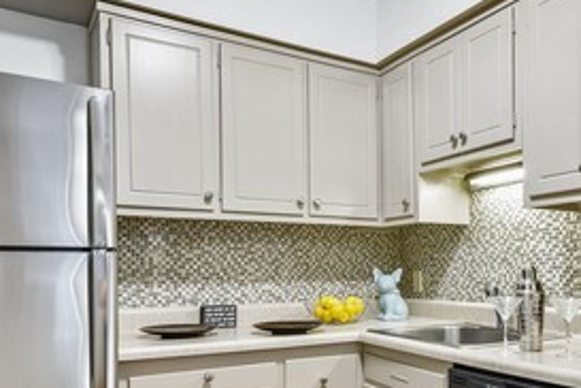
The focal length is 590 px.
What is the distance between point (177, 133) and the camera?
2.60 meters

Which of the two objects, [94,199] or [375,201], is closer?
[94,199]

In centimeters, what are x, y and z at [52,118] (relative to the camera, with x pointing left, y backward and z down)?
(65, -187, -20)

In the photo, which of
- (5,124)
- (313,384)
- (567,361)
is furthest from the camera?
(313,384)

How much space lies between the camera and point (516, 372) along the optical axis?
155cm

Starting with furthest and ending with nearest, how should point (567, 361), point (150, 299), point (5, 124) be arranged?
point (150, 299)
point (5, 124)
point (567, 361)

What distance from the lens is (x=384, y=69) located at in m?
3.04

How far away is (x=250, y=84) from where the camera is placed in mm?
2770

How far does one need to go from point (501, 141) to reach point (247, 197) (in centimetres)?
113

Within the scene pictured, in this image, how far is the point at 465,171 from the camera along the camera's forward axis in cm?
267

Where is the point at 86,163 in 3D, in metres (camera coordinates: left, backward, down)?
(0.57, -1.89, -0.08)

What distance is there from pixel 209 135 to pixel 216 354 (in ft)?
3.12

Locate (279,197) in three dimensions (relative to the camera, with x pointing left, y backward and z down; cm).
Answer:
(3, -277, 3)

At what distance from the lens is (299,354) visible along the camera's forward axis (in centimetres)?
232

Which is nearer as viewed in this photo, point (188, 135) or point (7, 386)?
point (7, 386)

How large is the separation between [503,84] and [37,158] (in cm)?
158

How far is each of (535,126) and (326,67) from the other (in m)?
1.21

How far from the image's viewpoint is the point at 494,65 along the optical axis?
2246mm

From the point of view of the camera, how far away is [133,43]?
8.42 ft

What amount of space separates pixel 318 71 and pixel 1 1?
1.29 m

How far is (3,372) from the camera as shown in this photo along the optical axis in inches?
68.6

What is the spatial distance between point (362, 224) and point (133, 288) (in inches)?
43.3

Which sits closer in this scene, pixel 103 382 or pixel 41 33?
pixel 103 382
